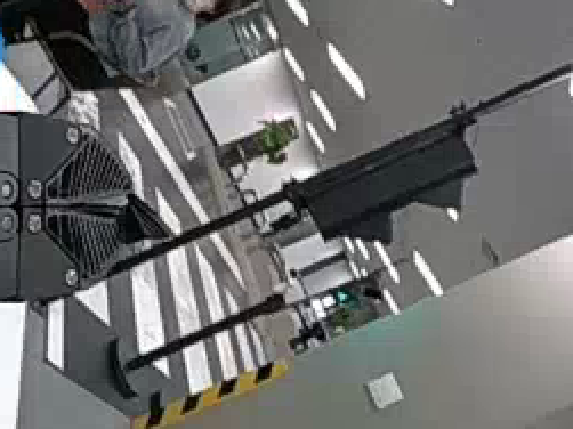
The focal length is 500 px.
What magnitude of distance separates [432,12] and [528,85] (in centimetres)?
216.2

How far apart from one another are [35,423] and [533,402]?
73.71 inches

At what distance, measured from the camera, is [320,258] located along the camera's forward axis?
12.340m

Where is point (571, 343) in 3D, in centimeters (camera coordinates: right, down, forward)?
(119.8, 54.1, 207.4)

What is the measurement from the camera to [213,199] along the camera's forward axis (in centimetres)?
824.8

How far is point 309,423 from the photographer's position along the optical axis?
7.136 feet

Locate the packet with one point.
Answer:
(142,217)

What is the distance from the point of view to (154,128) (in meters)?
6.125

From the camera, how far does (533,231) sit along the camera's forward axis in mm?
3650

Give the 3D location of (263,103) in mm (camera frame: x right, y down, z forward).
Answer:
(-435, -2126, 9453)

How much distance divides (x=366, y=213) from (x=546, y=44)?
164.8 centimetres

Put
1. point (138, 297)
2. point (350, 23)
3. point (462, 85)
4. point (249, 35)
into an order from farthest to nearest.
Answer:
1. point (249, 35)
2. point (350, 23)
3. point (462, 85)
4. point (138, 297)

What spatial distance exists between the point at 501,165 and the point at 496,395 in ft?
7.139

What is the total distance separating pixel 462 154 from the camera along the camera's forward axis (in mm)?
2045

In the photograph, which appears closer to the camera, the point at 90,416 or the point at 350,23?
the point at 90,416

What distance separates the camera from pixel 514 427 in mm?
1940

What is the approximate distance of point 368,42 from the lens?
18.244 feet

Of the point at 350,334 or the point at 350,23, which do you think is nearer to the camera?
the point at 350,334
